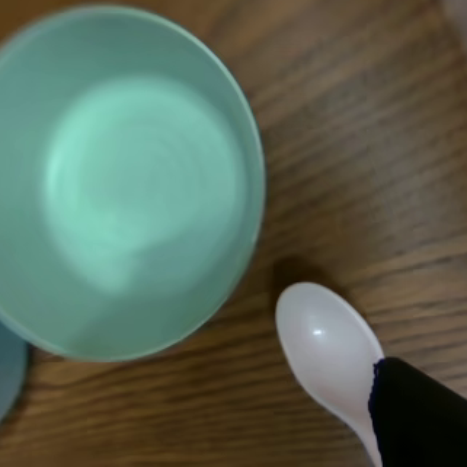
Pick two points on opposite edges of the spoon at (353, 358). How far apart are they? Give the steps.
Actual size ~ 3.3 cm
Edge pixels: (313, 396), (376, 338)
Apparent size = sqrt((376 - 313)**2 + (396 - 338)**2) = 86 px
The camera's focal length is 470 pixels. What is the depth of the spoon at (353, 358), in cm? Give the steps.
Depth = focal length * actual size / apparent size = 470 * 3.3 / 86 = 18.0 cm
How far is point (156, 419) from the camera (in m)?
0.206
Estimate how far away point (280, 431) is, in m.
0.189
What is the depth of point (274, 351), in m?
0.189
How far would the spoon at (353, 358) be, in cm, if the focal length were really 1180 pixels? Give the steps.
Depth = focal length * actual size / apparent size = 1180 * 3.3 / 86 = 45.3 cm
